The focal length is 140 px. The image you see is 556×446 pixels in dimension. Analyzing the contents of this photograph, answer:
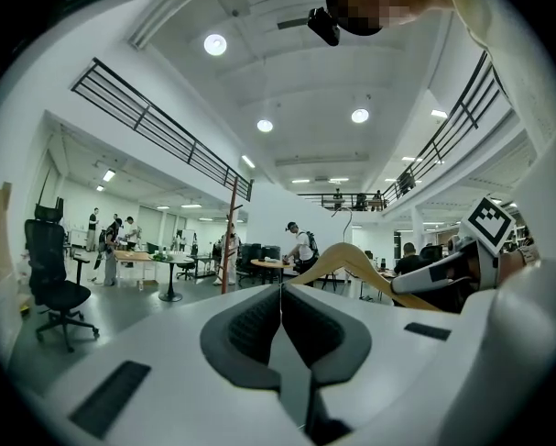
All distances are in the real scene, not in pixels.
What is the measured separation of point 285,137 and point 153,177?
17.536 feet

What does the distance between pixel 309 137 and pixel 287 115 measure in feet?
4.848

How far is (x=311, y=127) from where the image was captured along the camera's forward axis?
193.45 inches

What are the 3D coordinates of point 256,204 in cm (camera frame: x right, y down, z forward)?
(-93.3, -83.0, 603.6)

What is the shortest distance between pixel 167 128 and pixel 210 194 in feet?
7.061

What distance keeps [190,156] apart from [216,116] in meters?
1.926

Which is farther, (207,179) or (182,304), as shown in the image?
(207,179)

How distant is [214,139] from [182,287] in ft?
15.231

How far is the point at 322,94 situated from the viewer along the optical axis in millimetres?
3438

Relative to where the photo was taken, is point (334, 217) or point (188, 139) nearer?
point (188, 139)

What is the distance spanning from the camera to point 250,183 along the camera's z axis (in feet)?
20.751

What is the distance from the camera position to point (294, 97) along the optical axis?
3.739 meters

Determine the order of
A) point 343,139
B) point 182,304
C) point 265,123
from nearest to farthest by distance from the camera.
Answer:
1. point 182,304
2. point 265,123
3. point 343,139

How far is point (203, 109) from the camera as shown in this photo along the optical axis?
3378 mm

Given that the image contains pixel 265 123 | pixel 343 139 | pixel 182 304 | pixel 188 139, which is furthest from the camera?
pixel 343 139

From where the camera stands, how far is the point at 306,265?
3.053 meters

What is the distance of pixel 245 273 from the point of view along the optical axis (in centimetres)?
460.7

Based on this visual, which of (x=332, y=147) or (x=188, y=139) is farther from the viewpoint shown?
(x=332, y=147)

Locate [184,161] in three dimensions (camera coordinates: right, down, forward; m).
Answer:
(-2.362, -1.517, 2.934)

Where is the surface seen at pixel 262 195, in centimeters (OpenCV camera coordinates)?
(-69.3, -119.8, 603.1)

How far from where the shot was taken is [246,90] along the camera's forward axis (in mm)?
3504

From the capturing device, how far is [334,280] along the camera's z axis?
3828 mm

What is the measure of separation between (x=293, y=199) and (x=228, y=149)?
3.337 meters
